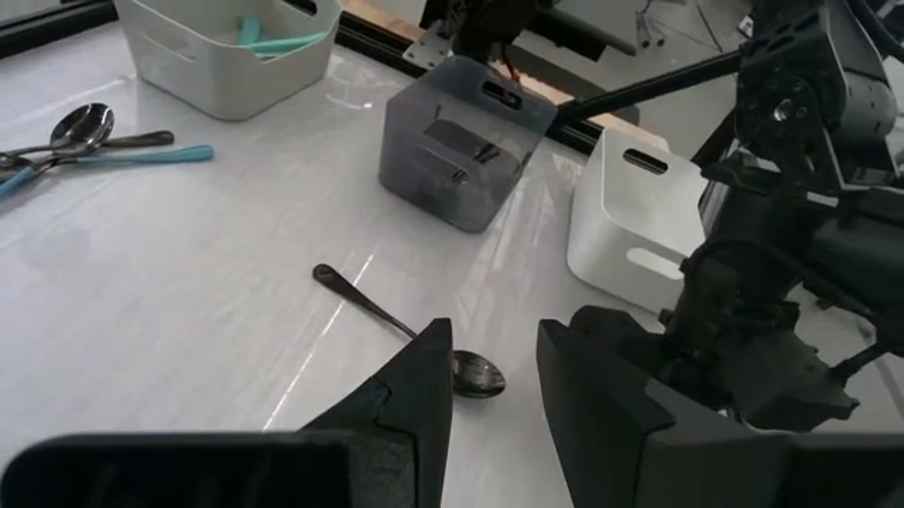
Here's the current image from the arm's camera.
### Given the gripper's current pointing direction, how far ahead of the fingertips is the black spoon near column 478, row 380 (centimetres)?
17.5

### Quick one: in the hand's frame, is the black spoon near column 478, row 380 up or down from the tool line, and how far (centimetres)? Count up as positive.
-13.4

